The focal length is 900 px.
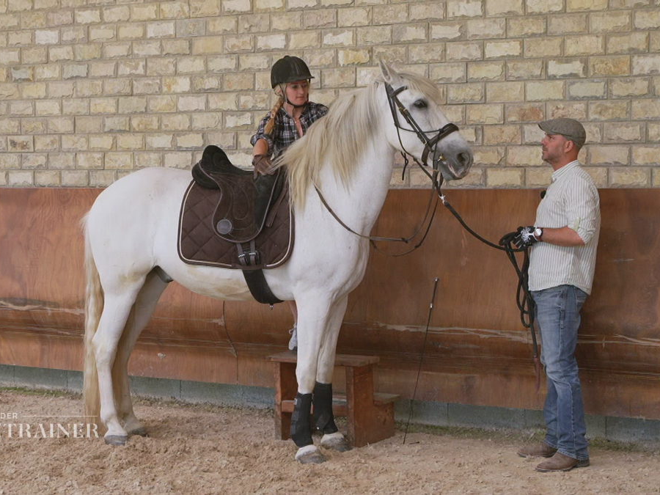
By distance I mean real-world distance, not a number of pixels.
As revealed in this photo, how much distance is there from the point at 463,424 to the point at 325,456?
1017 mm

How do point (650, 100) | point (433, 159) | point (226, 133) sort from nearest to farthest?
point (433, 159) < point (650, 100) < point (226, 133)

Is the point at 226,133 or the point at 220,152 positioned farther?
the point at 226,133

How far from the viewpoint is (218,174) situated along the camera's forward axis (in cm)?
446

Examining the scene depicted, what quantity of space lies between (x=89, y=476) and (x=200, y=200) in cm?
139

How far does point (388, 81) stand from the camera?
4.13 metres

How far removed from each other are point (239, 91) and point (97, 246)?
2484 millimetres

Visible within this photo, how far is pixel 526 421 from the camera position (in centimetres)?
486

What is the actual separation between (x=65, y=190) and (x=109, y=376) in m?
1.62

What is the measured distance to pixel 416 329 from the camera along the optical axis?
16.1 feet

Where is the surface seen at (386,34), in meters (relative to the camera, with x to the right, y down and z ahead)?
(0.39, -1.47, 6.25)

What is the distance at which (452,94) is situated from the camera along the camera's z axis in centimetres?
616

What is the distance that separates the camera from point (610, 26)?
569 cm

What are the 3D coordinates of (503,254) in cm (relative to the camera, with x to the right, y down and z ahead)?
(90, 3, 473)

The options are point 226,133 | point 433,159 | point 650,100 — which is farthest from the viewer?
point 226,133

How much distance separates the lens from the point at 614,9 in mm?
5672

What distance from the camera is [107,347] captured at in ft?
15.3

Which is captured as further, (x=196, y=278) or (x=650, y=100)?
(x=650, y=100)

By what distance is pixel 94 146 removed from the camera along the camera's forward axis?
7.26 meters

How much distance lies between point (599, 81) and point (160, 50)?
10.8 feet

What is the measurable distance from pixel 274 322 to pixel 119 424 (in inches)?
41.9

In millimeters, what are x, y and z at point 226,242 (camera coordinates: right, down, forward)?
(-496, -25, 4340)

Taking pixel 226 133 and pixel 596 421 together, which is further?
pixel 226 133
